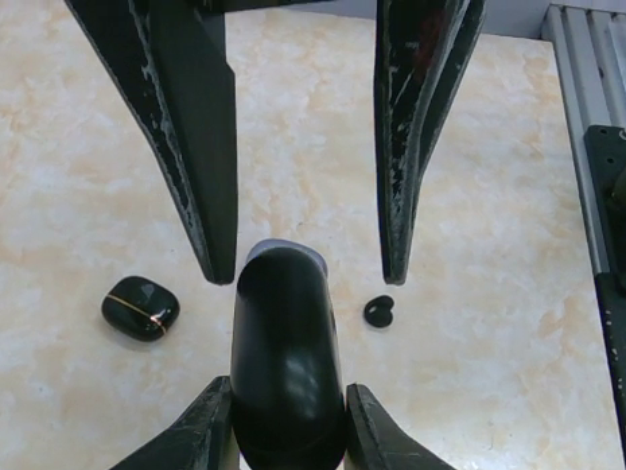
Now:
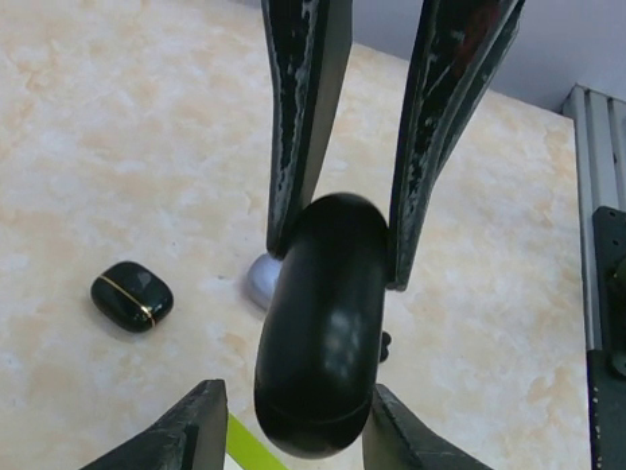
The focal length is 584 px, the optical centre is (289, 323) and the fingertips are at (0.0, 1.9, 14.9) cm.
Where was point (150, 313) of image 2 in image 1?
[159, 321]
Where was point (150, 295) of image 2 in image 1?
[156, 304]
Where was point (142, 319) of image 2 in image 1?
[153, 328]
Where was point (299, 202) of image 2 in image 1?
[218, 242]
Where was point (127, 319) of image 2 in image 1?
[139, 331]
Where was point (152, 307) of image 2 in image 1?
[161, 315]
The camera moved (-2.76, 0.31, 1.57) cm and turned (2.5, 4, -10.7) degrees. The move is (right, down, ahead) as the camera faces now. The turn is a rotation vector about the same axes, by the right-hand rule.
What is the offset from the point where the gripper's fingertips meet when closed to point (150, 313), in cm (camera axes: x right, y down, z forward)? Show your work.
Same point in image 1: (159, 321)
Lens distortion: small
Without the rotation = (159, 321) rotated by (-2.5, -4, 10.7) degrees = (116, 318)
Parallax in x = 116 - 150 = -34 px
Pixels from centre = 116 - 289 = -173 px
Depth = (focal length * move right - pixels from centre * move ahead) / parallax = (584 * (-2.76) - (-173) * 1.57) / (-34) = (-1611.84 - (-271.61)) / (-34) = -1340.23 / (-34) = 39.4 cm
Right of the camera = (x - centre x) * depth / focal length = (150 - 289) * 39.4 / 584 = -9.4 cm
Down from the camera = (y - centre y) * depth / focal length = (313 - 323) * 39.4 / 584 = -0.7 cm
From the fingertips = (right, down, depth) - fingertips = (-9.4, -0.7, 39.4) - (0.0, 1.9, 14.9) = (-9.4, -2.6, 24.5) cm
If I closed now, would that point be between the fingertips? no
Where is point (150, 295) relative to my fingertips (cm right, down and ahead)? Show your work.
Same point in image 1: (156, 304)
Lens distortion: small
Without the rotation = (156, 304) rotated by (-2.5, -4, 10.7) degrees = (116, 301)
Parallax in x = 116 - 150 = -34 px
Pixels from centre = 116 - 289 = -173 px
Depth = (focal length * move right - pixels from centre * move ahead) / parallax = (584 * (-2.76) - (-173) * 1.57) / (-34) = (-1611.84 - (-271.61)) / (-34) = -1340.23 / (-34) = 39.4 cm
Right of the camera = (x - centre x) * depth / focal length = (150 - 289) * 39.4 / 584 = -9.4 cm
Down from the camera = (y - centre y) * depth / focal length = (295 - 323) * 39.4 / 584 = -1.9 cm
From the fingertips = (right, down, depth) - fingertips = (-9.4, -1.9, 39.4) - (0.0, 1.9, 14.9) = (-9.4, -3.8, 24.5) cm
If I closed now, would that point be between the fingertips? no
